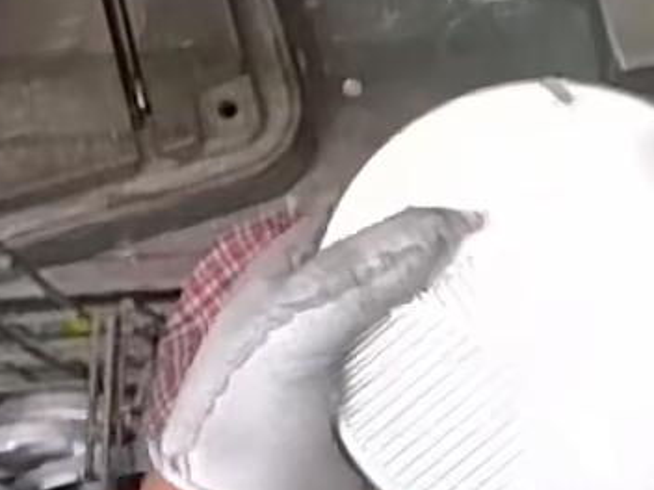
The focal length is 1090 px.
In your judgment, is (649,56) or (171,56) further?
(171,56)

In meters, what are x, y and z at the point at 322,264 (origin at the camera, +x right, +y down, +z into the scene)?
(-0.001, 0.006, 0.317)

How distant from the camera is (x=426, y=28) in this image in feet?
2.48

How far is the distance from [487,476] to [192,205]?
0.43m

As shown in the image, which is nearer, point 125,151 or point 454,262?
point 454,262

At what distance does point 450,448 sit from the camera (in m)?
0.33

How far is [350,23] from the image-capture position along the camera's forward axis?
76.5cm

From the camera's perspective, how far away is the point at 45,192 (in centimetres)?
68.5

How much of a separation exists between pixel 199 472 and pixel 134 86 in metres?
0.42

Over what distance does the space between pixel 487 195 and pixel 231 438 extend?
4.08 inches

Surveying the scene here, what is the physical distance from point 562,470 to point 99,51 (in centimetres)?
48.0

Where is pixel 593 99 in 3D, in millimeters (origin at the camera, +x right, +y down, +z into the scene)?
(79, -43, 316)

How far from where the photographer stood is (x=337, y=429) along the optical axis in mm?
334

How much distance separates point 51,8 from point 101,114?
0.09m

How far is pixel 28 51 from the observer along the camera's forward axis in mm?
713

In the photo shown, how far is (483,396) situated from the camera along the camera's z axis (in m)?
0.33

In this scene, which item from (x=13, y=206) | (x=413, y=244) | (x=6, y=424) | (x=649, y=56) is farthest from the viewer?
(x=6, y=424)

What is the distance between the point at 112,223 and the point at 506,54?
0.29 m

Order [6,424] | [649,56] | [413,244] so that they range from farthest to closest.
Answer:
[6,424]
[649,56]
[413,244]

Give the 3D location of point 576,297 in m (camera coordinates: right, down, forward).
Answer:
(0.075, 0.016, 0.321)

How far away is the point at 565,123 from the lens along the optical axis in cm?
31.7

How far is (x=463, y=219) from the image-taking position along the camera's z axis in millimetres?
324
